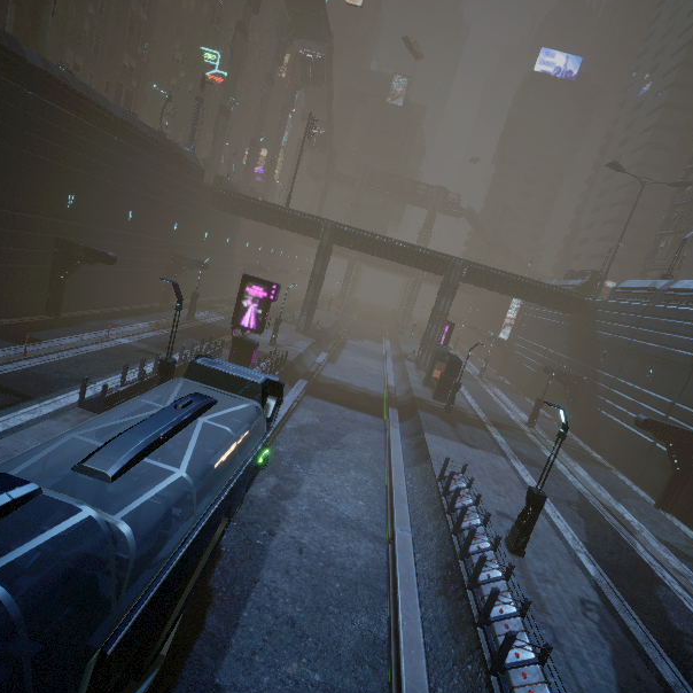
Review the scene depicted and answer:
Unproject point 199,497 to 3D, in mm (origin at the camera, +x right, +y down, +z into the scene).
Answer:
(-3114, 3173, 7791)

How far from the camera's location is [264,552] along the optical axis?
38.3 feet

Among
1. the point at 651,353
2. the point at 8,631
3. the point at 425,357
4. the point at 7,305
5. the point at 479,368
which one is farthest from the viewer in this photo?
the point at 479,368

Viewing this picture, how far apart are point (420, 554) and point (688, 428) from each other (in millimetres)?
19521

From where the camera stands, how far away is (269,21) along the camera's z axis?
58.9 m

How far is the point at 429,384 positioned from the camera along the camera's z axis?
109ft

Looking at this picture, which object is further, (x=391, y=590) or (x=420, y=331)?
(x=420, y=331)

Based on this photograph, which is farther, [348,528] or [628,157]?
[628,157]

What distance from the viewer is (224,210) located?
38.4 meters

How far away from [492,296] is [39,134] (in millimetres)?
63077

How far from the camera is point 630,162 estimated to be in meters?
61.5

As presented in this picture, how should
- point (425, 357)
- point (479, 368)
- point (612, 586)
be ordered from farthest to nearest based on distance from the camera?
1. point (479, 368)
2. point (425, 357)
3. point (612, 586)

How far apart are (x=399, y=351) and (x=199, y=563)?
42.4 metres

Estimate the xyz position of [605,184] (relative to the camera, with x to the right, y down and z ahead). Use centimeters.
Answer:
(4759, -2996, 6736)

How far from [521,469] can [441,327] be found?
19.1 metres

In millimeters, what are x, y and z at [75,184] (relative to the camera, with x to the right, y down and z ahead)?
(-16635, -9972, 22115)

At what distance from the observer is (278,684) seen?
27.3ft

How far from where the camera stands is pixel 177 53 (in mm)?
44409

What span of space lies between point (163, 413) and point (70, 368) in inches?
548

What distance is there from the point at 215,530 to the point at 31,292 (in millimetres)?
22624

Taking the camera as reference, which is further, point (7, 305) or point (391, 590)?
point (7, 305)

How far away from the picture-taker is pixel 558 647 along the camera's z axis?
1018cm

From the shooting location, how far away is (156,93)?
44.9 m
